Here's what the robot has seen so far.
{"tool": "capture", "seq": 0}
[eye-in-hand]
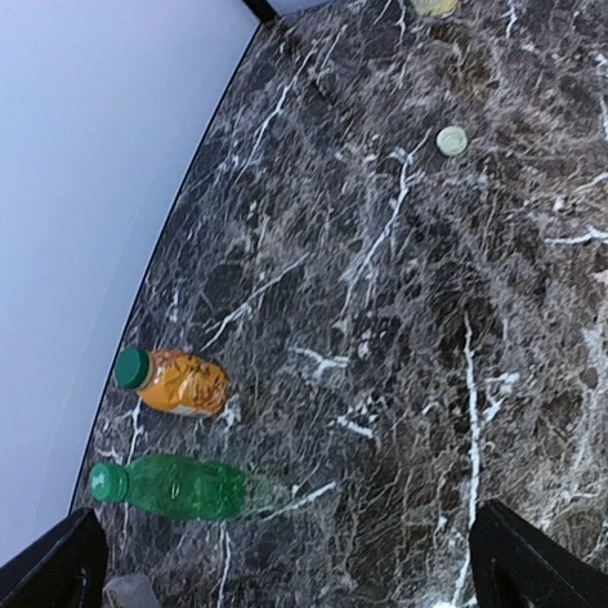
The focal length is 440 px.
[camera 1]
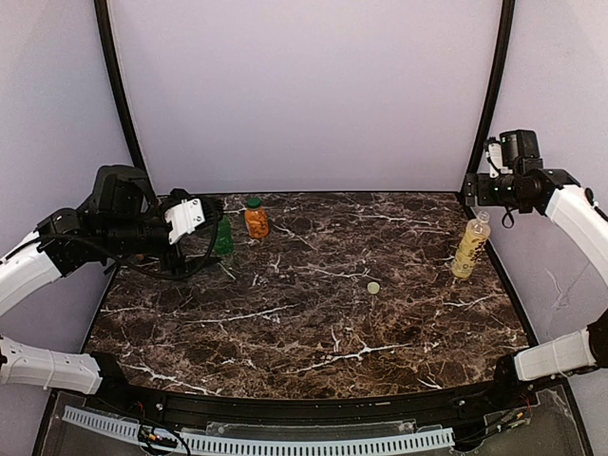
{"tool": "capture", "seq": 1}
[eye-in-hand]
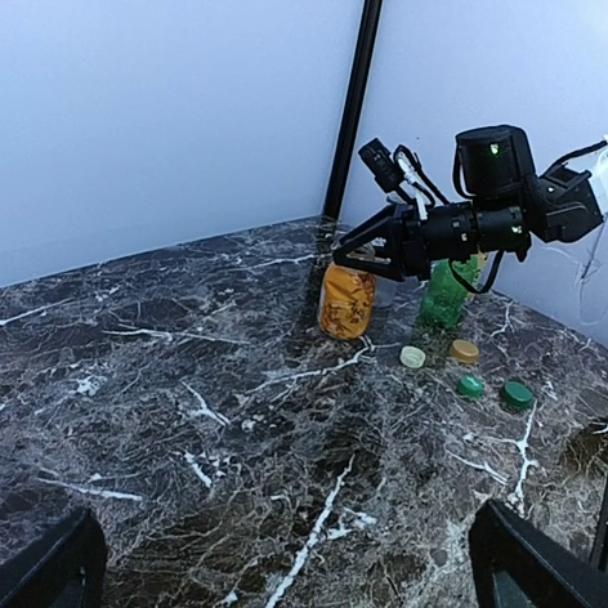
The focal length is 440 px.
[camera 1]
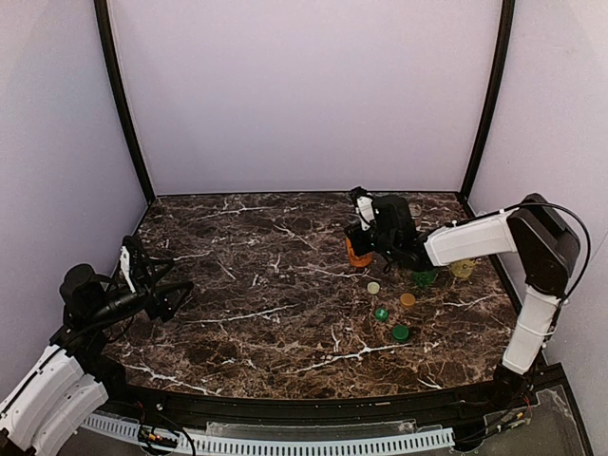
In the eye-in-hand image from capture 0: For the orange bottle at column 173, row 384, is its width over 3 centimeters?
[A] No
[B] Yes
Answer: [B] Yes
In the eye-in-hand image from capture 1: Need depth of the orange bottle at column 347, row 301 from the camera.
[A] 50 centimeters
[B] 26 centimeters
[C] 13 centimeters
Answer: [A] 50 centimeters
